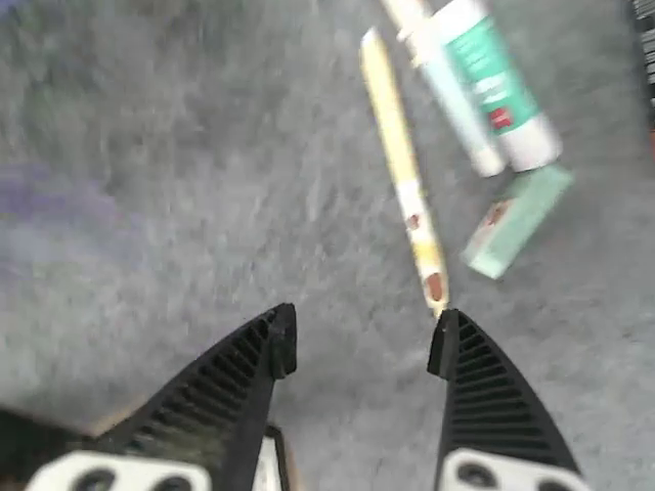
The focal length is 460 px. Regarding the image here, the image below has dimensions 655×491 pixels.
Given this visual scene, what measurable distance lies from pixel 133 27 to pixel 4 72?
6.3cm

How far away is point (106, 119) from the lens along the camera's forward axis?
0.22 m

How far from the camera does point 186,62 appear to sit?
0.21 metres

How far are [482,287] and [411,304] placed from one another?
0.127 feet

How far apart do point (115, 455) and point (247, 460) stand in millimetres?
26

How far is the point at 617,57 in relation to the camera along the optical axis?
0.715 ft

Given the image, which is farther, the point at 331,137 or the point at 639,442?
the point at 639,442

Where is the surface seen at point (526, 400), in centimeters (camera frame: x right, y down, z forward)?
(3.7, 3.0, 9.1)

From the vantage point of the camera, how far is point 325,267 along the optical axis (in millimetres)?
241

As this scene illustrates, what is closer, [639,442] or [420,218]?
[420,218]

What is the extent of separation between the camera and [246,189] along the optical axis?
22.8 cm

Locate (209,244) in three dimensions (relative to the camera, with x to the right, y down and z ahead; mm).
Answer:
(-65, -1, 236)

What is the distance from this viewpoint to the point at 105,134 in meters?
0.22

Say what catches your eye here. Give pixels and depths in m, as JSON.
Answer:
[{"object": "cream pen", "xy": [399, 174], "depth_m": 0.226}, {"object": "small green block", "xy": [512, 219], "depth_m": 0.224}, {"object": "white-and-green glue stick", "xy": [486, 86], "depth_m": 0.207}]

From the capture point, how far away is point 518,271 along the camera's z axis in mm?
246

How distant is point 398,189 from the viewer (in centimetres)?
23.0

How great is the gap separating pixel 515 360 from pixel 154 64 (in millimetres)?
241
